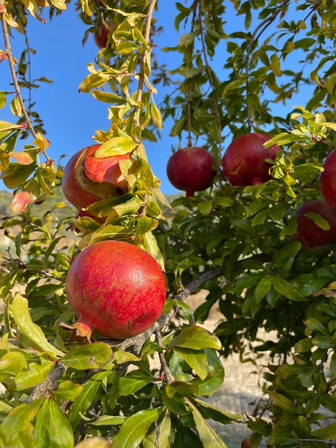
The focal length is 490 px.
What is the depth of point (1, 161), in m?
0.475
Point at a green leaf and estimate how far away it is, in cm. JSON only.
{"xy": [30, 326], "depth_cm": 39.2}
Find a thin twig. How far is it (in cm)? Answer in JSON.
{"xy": [209, 75], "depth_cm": 85.3}
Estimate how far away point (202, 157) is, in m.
0.755
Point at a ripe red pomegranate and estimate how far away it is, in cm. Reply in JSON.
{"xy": [114, 290], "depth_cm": 41.5}
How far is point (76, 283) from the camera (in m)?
0.426
